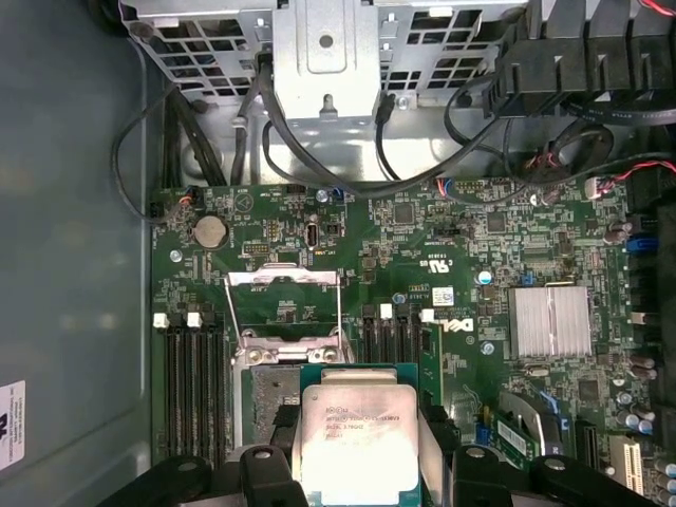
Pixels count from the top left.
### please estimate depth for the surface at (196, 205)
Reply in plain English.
The z-distance from the camera to the surface at (196, 205) is 27 centimeters.

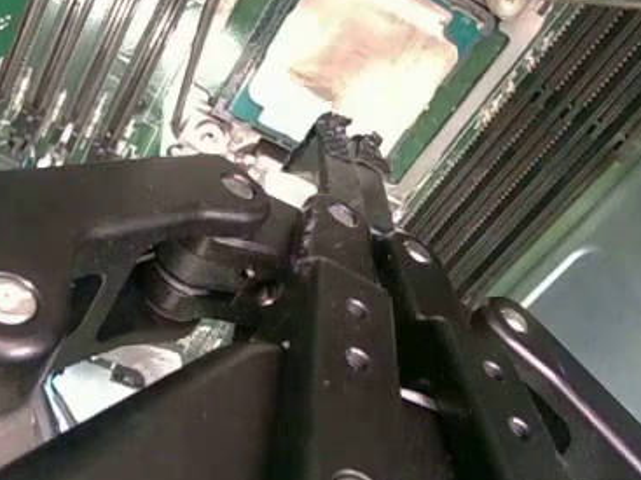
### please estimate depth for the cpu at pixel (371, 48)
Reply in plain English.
The z-distance from the camera to the cpu at pixel (371, 48) is 17 centimeters.

